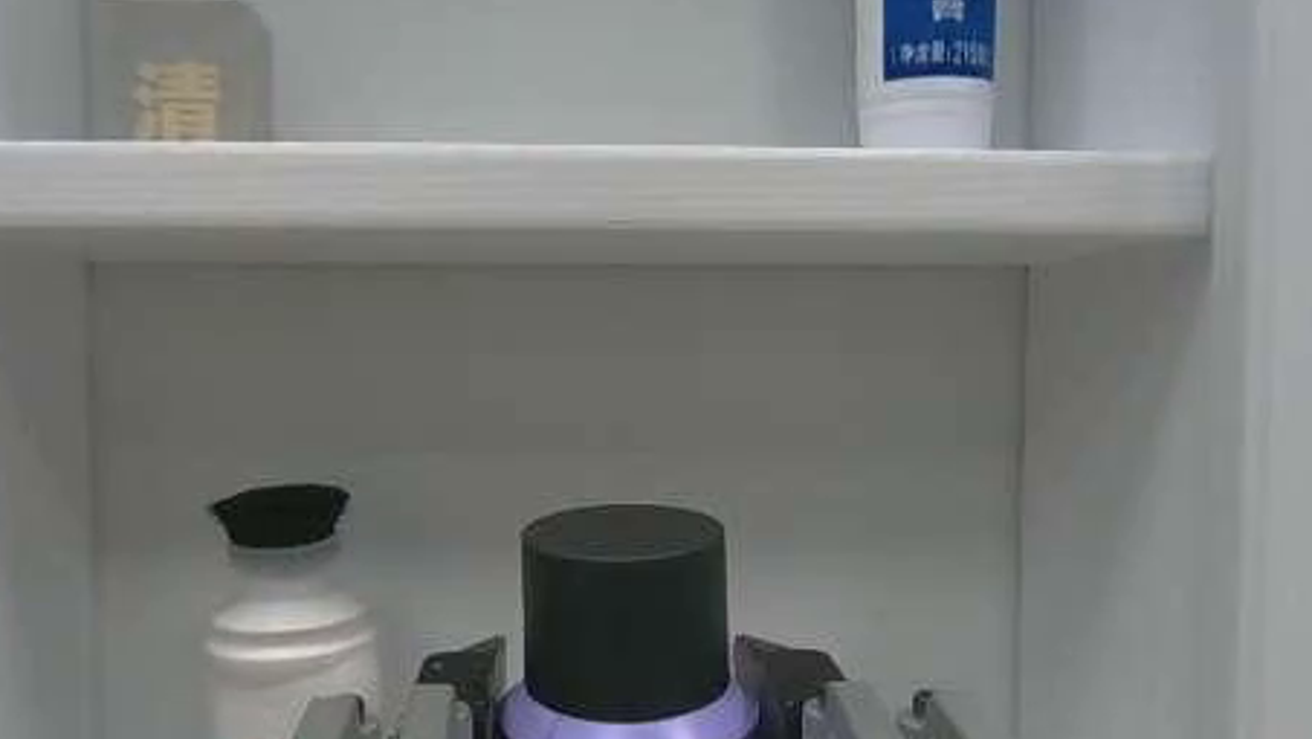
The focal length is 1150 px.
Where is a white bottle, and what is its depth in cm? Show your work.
Location: (293, 639)
Opposite edges: (211, 671), (375, 658)
Apparent span = √((375 − 211)² + (671 − 658)²) = 165 px
True span ≈ 3.7 cm
Depth = focal length × true span ÷ apparent span = 1150 × 3.7 ÷ 165 = 25.8 cm
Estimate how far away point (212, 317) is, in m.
0.319
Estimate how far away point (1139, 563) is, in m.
0.265
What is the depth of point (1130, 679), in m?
0.270
